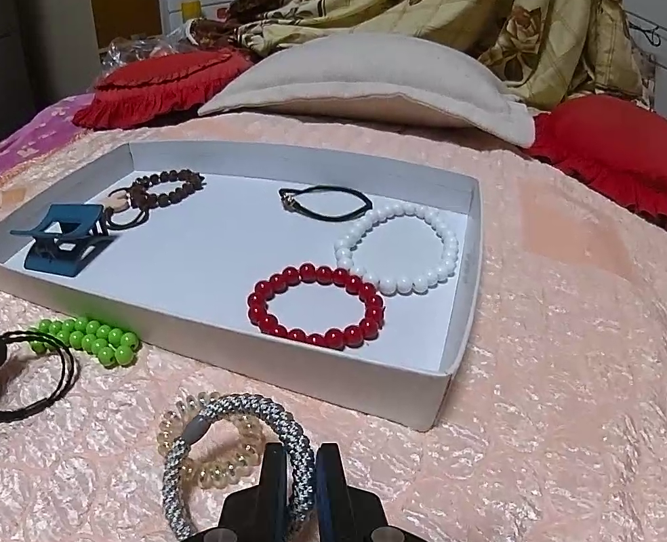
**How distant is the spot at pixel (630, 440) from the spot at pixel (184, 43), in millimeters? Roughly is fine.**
1148 mm

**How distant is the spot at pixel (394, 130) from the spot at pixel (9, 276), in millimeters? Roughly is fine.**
436 mm

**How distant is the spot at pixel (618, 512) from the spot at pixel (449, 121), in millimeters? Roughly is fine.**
427 mm

